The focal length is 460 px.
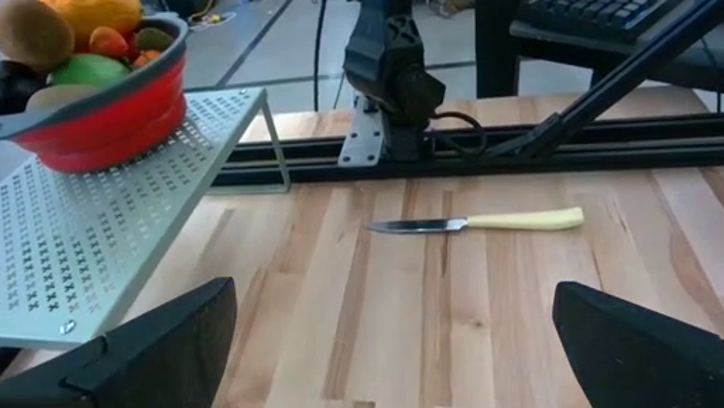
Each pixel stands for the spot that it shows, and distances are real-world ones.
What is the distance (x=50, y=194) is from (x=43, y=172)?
47 mm

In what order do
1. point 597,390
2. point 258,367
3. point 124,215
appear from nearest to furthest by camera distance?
point 597,390 < point 124,215 < point 258,367

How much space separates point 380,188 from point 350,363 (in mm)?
229

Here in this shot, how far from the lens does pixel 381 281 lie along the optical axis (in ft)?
1.41

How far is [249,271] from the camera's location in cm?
46.9

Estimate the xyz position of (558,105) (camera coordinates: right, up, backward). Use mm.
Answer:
(260, 131, -612)

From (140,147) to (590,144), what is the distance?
1.557 feet

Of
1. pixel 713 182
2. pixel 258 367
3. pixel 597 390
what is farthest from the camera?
pixel 713 182

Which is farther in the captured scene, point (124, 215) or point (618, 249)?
point (618, 249)

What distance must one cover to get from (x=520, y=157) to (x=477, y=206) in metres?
0.08

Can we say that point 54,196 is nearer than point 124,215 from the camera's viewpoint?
No

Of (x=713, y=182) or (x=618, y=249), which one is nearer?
(x=618, y=249)

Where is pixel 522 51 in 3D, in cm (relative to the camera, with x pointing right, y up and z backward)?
(24.6, 23.3, -70.9)

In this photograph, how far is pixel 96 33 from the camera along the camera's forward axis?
0.42 metres

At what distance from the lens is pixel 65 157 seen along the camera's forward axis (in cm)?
37.7

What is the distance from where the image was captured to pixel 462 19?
3.23m

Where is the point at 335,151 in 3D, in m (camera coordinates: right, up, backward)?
(-0.035, 0.067, -0.597)

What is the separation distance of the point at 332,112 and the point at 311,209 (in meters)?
0.23

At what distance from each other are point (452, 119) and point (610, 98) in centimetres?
21.1

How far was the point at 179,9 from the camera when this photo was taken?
4101 mm

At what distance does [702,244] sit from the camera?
403mm

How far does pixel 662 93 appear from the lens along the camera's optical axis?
0.59 metres

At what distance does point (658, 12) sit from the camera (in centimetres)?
59.3
